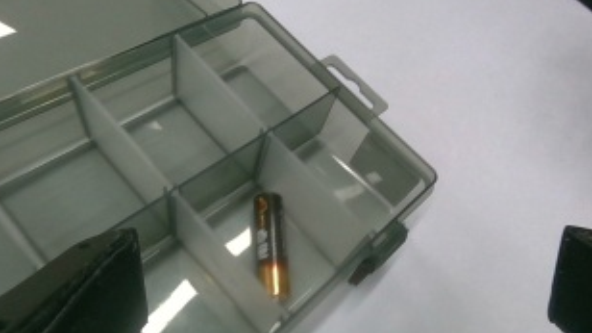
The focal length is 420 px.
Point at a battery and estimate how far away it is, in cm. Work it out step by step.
Pixel: (270, 239)
Edge pixels: (255, 247), (286, 245)
Size in the image = √((286 − 255)² + (247 − 245)²) = 31 px
True size ≈ 1.4 cm
Distance = focal length × true size ÷ size in the image = 420 × 1.4 ÷ 31 = 19.0 cm
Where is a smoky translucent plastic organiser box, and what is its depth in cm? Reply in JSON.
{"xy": [208, 120], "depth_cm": 20.8}
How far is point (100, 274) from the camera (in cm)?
7.3
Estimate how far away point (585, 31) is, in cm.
36.5
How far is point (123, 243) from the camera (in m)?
0.082
